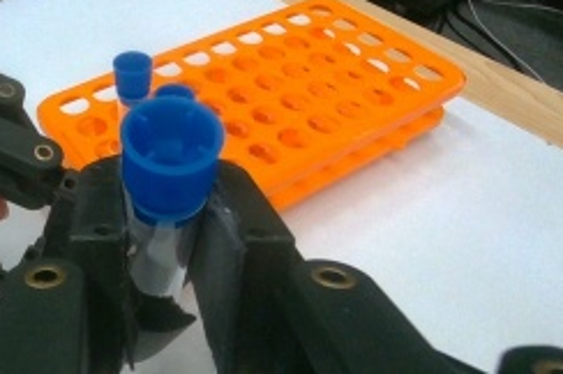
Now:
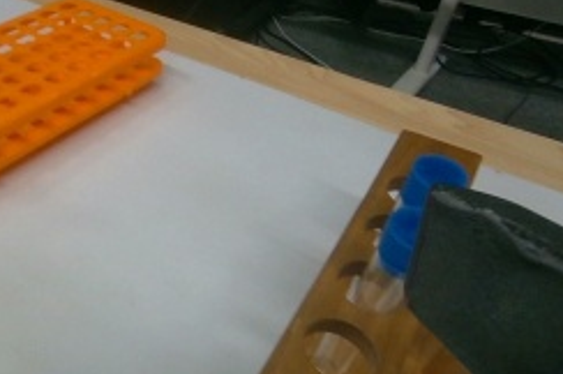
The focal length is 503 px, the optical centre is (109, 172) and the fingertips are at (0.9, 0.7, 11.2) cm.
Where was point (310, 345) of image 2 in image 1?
out of view
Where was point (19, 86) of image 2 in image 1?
[277, 128]
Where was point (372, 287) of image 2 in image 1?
out of view
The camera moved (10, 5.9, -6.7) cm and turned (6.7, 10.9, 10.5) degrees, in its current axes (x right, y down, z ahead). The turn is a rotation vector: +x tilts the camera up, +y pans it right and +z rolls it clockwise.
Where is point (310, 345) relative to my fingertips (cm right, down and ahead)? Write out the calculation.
In image 1: out of view, so can't triangulate
Depth by eye ≈ 16.8 cm
Right of the camera = (x − centre x) × depth / focal length = (310 − 109) × 16.8 / 503 = 6.7 cm
Down from the camera = (y − centre y) × depth / focal length = (345 − 172) × 16.8 / 503 = 5.8 cm
From the fingertips = (right, down, depth) − fingertips = (6.7, 5.8, 16.8) − (0.9, 0.7, 11.2) = (5.8, 5.1, 5.6) cm
Between the fingers? no
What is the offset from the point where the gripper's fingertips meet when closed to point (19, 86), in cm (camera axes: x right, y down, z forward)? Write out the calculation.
In image 1: (277, 128)
Lens distortion: small
Corrected for the turn = (277, 128) rotated by (-6.7, -10.9, -10.5) degrees = (171, 167)
Disparity in x = 171 − 19 = 152 px
Pixels from centre = 171 − 109 = 62 px
Depth = (focal length × move right − pixels from centre × move ahead) / disparity = (503 × 10 − 62 × (-6.7)) / 152 = (5030 − (-415.4)) / 152 = 5445.4 / 152 = 35.8 cm
Right of the camera = (x − centre x) × depth / focal length = (19 − 109) × 35.8 / 503 = -6.4 cm
Down from the camera = (y − centre y) × depth / focal length = (86 − 172) × 35.8 / 503 = -6.1 cm
From the fingertips = (right, down, depth) − fingertips = (-6.4, -6.1, 35.8) − (0.9, 0.7, 11.2) = (-7.3, -6.8, 24.6) cm
Between the fingers? no
